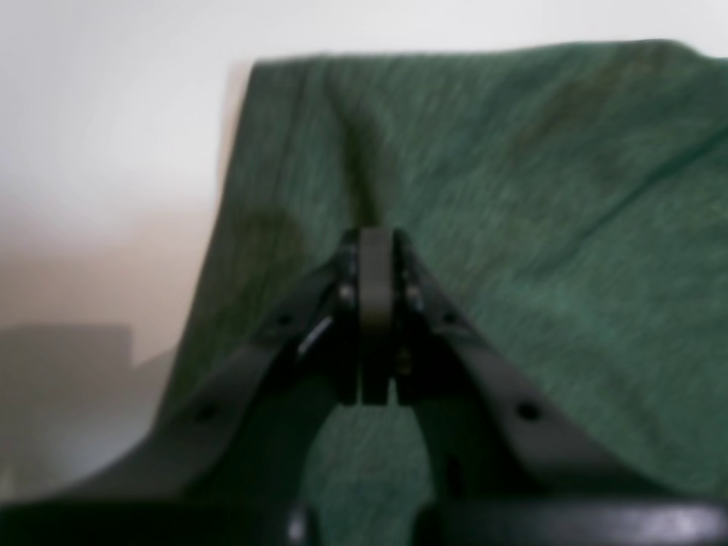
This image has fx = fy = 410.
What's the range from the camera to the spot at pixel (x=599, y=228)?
172 mm
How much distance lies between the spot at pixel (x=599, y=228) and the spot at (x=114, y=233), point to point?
186 mm
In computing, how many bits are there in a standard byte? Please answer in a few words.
Eight bits
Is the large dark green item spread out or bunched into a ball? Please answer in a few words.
Spread out, with slight wrinkles
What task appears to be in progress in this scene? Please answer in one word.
Folding
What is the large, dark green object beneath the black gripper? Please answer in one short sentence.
It is a piece of fabric.
